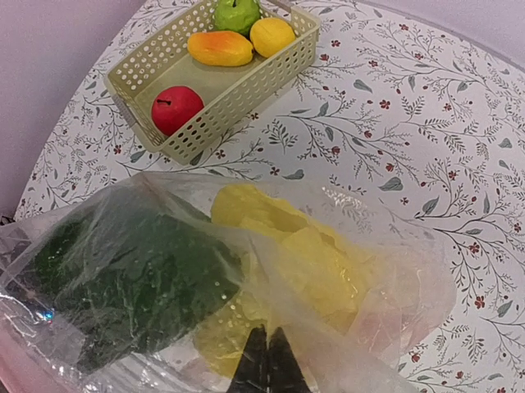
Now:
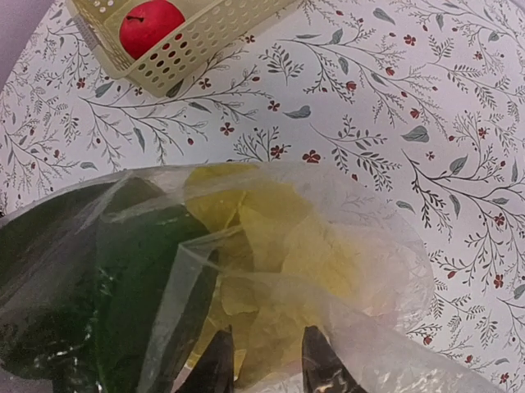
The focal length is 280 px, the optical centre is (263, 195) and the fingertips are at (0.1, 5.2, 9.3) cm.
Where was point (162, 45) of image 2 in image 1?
[187, 126]
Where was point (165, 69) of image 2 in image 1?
[189, 143]
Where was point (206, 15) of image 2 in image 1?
[219, 102]
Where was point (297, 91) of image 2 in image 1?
[292, 158]
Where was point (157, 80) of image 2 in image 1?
[182, 152]
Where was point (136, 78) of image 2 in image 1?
[167, 151]
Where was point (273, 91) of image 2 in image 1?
[274, 159]
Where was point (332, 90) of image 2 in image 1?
[320, 155]
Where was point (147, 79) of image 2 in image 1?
[175, 152]
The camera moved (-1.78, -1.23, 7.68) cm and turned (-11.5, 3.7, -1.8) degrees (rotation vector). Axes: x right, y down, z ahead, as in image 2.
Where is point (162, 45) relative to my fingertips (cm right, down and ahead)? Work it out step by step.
Match in image 1: (187, 126)
Lens distortion: too large to triangulate
Estimated depth ≈ 22.0 cm
Right of the camera ≈ -9.3 cm
Down from the camera ≈ -13.7 cm
From the fingertips = (right, down, depth) - fingertips = (-9.3, -13.7, 22.0) - (0.1, 5.2, 9.3) = (-9.4, -18.9, 12.7) cm
Between the fingers? no
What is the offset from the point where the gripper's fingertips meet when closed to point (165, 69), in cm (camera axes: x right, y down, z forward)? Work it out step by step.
Match in image 1: (189, 143)
Lens distortion: too large to triangulate
Estimated depth ≈ 25.6 cm
Right of the camera ≈ -10.1 cm
Down from the camera ≈ -13.0 cm
From the fingertips = (right, down, depth) - fingertips = (-10.1, -13.0, 25.6) - (0.1, 5.2, 9.3) = (-10.2, -18.2, 16.3) cm
Between the fingers? no
